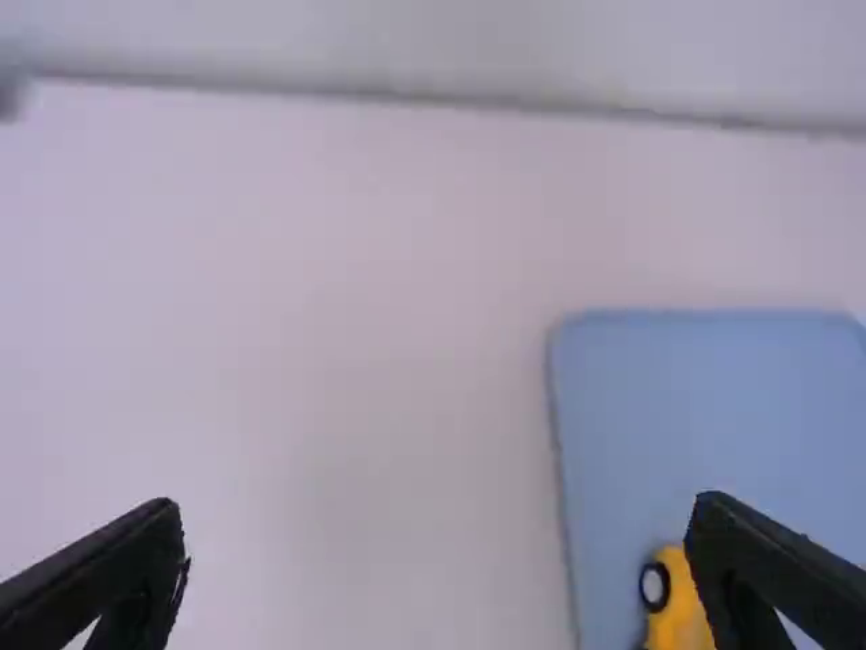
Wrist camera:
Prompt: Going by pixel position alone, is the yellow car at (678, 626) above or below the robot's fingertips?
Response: below

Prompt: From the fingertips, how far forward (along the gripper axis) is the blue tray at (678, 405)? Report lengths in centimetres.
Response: 23.7 centimetres

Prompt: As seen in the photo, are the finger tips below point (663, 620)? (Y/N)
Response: N

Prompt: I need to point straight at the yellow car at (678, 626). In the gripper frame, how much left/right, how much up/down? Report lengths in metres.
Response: 0.135 metres right; 0.205 metres down

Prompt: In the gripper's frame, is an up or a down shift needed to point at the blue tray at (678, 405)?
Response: down

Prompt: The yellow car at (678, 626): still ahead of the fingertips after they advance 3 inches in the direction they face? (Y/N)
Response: Y

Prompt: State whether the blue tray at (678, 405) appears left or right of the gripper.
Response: right

